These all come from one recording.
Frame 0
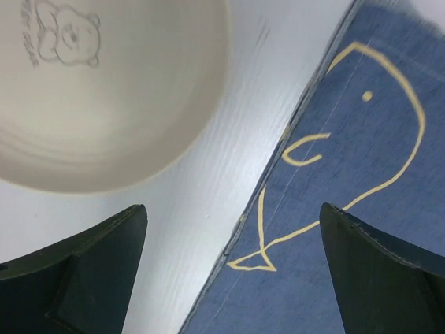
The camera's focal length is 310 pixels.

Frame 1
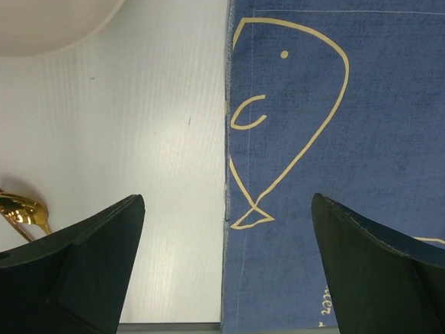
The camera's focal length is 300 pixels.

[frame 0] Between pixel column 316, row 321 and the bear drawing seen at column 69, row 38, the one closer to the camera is the bear drawing seen at column 69, row 38.
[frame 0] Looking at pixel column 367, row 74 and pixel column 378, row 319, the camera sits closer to pixel column 378, row 319.
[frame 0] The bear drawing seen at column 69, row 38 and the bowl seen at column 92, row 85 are 0.030 metres apart.
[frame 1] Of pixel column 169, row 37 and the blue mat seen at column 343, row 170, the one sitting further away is the blue mat seen at column 343, row 170.
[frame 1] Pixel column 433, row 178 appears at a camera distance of 0.323 metres.
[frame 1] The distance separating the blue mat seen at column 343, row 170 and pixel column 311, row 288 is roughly 0.171 metres.
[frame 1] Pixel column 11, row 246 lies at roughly 0.304 metres from the camera.
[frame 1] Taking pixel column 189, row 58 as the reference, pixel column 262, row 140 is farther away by 0.040 metres.
